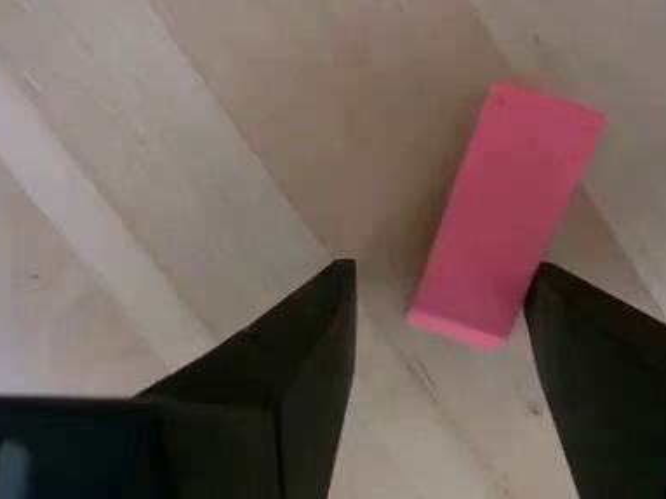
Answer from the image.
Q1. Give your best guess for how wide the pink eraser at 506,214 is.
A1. 0.018 m

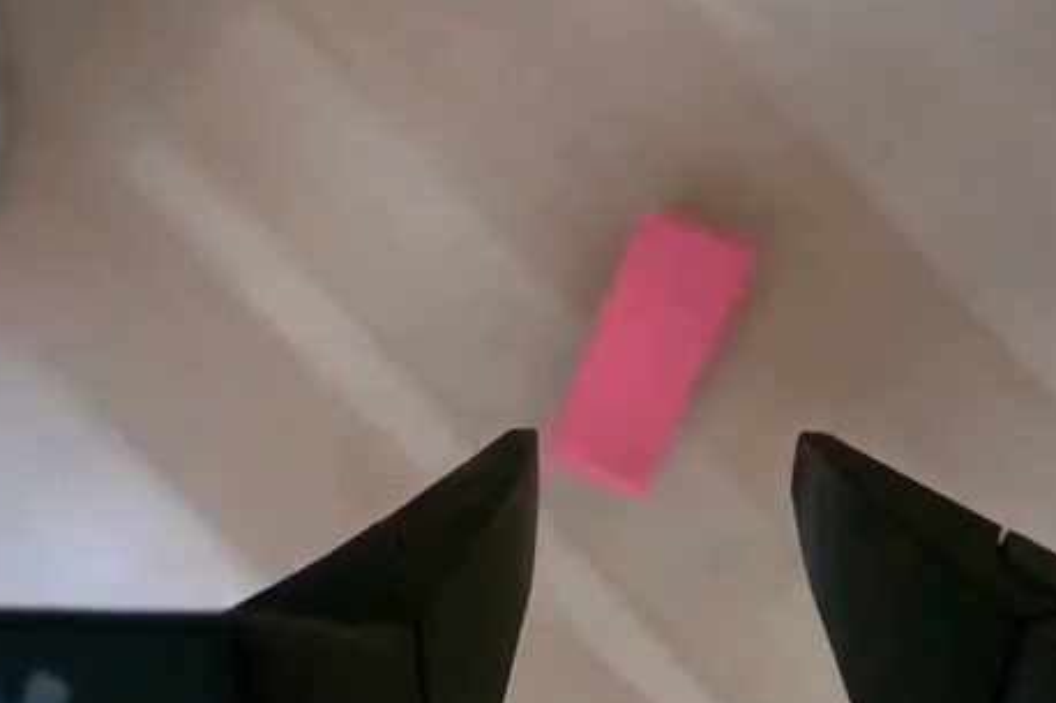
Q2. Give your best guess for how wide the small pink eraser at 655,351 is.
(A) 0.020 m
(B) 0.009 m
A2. (A)

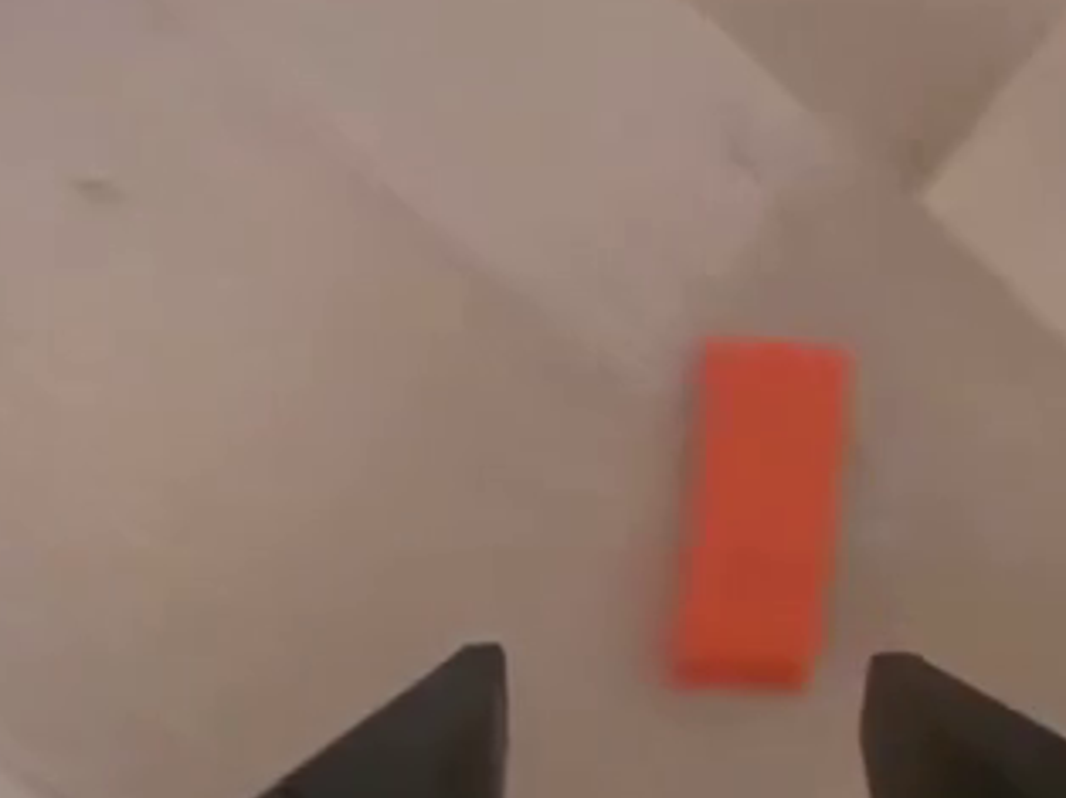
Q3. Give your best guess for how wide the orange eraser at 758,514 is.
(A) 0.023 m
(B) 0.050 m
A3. (A)

